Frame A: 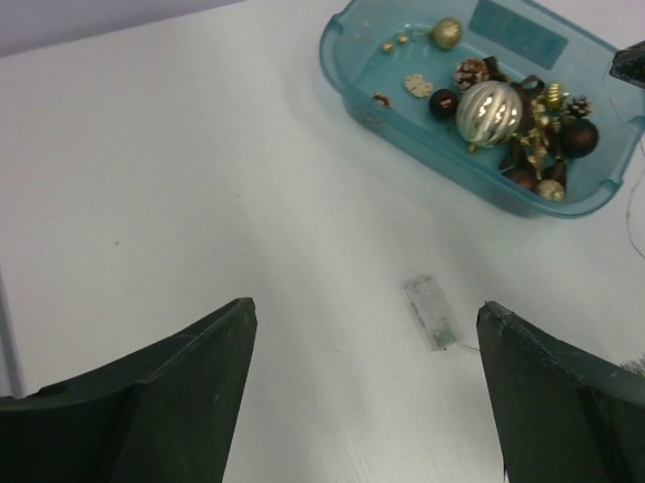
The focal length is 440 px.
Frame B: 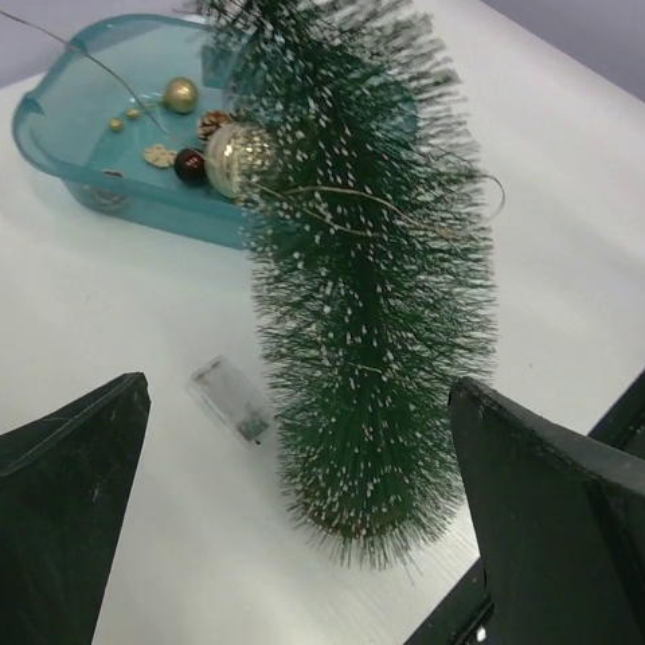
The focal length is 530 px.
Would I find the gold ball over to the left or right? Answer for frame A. right
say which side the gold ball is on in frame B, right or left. left
